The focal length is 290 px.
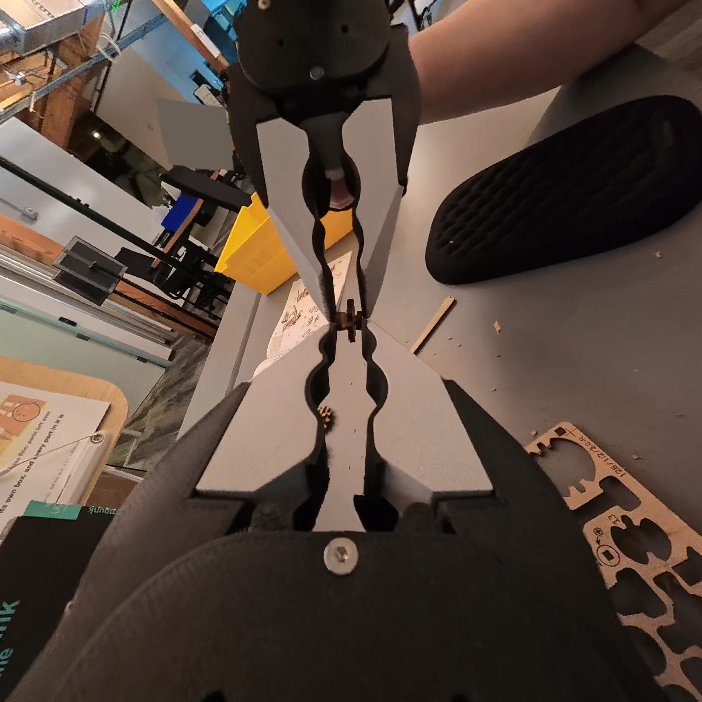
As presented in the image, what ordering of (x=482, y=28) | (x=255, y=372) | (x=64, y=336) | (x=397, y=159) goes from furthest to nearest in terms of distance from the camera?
1. (x=64, y=336)
2. (x=255, y=372)
3. (x=482, y=28)
4. (x=397, y=159)

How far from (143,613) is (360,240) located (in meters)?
0.146

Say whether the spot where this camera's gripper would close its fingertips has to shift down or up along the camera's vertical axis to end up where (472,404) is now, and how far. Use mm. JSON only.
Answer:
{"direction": "down", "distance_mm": 30}

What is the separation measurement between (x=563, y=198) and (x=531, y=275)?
5.7 cm

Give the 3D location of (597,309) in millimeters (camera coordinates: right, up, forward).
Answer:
(154, 26, 183)

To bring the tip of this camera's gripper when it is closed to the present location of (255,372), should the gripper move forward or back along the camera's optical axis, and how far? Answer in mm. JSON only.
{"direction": "forward", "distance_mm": 295}

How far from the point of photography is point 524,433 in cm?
17.9

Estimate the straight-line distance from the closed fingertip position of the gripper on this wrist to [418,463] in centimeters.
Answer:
9.4

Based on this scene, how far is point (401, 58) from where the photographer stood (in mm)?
137

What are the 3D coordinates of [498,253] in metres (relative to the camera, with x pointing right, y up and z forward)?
(0.115, 0.077, 0.231)

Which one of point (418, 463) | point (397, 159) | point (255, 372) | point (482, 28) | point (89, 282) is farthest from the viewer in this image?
point (89, 282)

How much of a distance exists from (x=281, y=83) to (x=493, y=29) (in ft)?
0.622

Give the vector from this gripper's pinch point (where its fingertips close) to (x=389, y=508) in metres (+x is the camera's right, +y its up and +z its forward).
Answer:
(0.028, -0.128, 0.060)

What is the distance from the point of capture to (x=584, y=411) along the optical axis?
6.48 inches

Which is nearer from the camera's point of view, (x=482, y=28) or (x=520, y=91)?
(x=482, y=28)

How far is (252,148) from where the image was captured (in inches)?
5.70

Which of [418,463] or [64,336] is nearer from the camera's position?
[418,463]

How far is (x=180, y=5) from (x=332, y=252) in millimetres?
7223

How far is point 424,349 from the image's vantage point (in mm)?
261

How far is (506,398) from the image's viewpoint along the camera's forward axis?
0.195m

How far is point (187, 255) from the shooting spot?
2.232m

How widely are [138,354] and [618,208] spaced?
4465 millimetres

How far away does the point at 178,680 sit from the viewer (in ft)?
0.126

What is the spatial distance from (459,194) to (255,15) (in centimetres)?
21.7

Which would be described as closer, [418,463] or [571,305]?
[418,463]

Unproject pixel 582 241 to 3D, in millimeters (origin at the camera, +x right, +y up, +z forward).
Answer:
(154, 73, 196)

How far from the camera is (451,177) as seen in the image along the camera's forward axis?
1.148 ft
